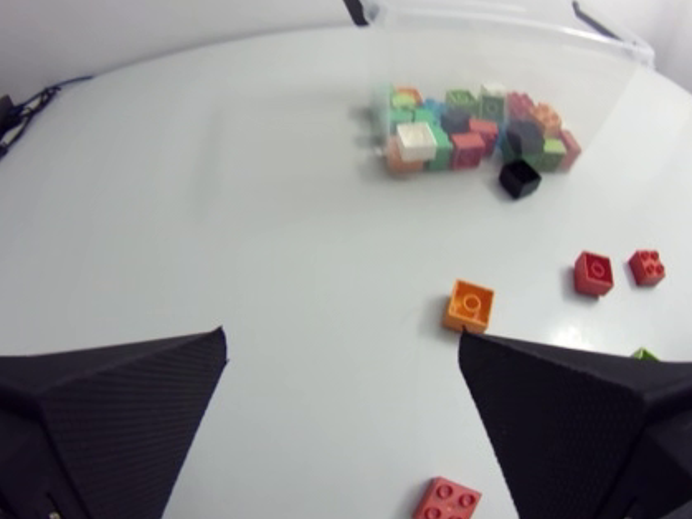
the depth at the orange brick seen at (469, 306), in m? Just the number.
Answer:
0.27
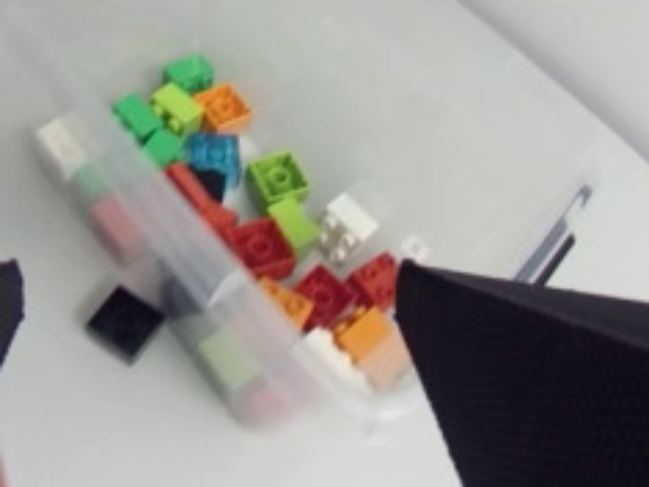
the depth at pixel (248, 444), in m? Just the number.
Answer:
0.34
